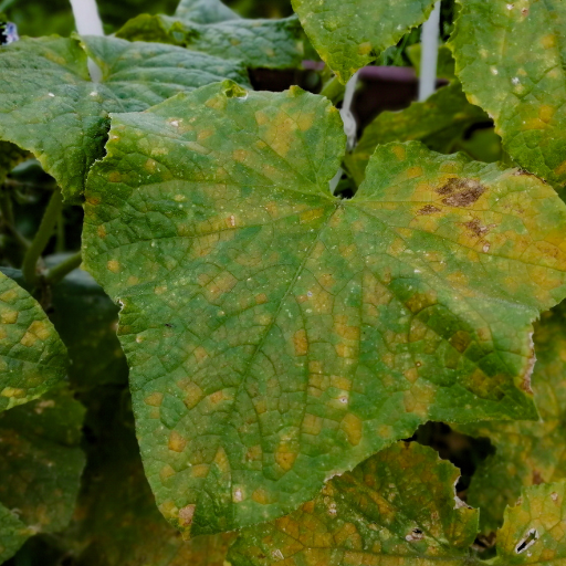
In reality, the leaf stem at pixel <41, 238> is 0.6 cm wide.
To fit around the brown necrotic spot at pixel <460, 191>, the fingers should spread 0.9 cm.
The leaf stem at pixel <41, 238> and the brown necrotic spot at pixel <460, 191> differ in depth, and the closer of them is the brown necrotic spot.
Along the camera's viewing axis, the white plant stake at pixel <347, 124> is 41.8 cm out.
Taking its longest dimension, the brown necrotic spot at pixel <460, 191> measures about 1.6 cm.
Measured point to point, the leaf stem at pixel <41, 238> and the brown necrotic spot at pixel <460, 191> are 17.8 cm apart.
